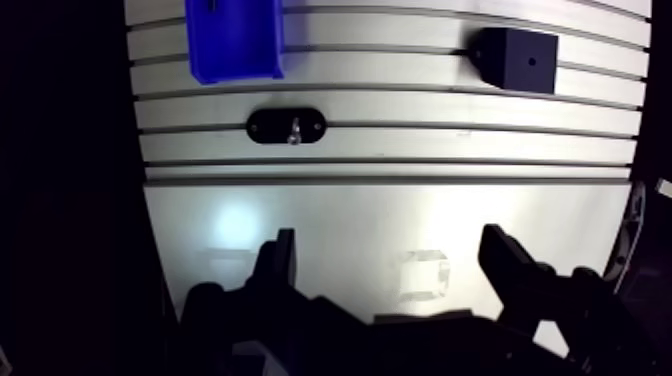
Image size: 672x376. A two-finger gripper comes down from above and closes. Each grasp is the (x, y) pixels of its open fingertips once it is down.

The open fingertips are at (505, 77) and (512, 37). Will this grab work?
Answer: No

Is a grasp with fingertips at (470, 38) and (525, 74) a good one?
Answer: No

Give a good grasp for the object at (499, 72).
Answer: [[512, 93], [517, 23]]

